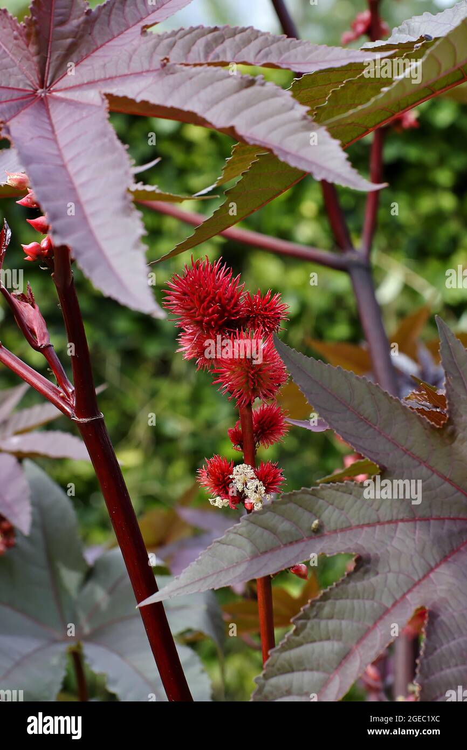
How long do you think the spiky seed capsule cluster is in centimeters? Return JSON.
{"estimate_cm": 9.5}
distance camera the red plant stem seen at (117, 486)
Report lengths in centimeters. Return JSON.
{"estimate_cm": 38.3}
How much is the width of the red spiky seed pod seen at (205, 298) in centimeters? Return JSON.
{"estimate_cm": 3.0}
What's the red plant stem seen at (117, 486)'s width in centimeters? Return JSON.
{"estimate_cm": 0.9}
